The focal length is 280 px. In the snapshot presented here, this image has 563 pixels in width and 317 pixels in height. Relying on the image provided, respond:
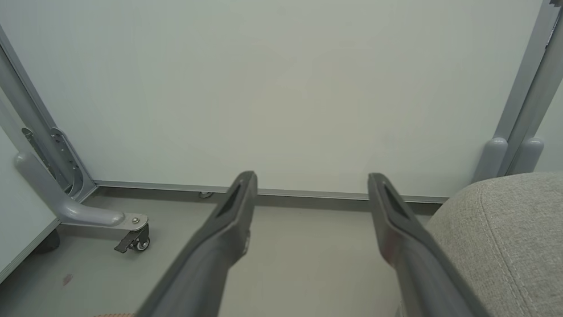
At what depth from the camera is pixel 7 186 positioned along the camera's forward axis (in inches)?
21.80

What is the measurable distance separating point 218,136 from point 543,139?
638mm

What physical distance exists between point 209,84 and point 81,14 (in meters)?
0.249

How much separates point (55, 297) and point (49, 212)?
18.0 centimetres

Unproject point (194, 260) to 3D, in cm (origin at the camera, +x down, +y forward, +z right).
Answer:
(2.7, 7.5, -2.3)

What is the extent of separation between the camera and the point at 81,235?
724 millimetres

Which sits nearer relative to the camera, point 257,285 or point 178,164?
point 257,285

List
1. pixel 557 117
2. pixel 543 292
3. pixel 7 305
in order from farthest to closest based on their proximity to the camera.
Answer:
pixel 7 305 > pixel 557 117 > pixel 543 292

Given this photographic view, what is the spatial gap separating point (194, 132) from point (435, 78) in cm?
48.4

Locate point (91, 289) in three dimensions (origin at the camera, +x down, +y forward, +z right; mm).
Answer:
(274, 597, -394)

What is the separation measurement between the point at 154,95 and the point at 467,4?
574mm

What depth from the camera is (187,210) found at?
29.89 inches

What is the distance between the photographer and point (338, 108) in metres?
0.520

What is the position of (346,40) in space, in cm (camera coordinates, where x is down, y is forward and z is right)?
(-19.3, 44.8, 10.7)

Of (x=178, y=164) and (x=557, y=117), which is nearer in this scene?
(x=557, y=117)

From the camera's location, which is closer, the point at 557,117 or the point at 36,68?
the point at 557,117

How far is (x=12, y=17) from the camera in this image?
0.532m

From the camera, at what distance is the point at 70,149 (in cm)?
70.8

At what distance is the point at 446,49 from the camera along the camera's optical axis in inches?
16.74

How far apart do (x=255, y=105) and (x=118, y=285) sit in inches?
18.47

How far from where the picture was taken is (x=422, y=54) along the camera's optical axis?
0.436m

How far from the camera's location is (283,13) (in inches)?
17.43

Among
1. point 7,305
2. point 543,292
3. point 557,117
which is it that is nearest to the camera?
point 543,292
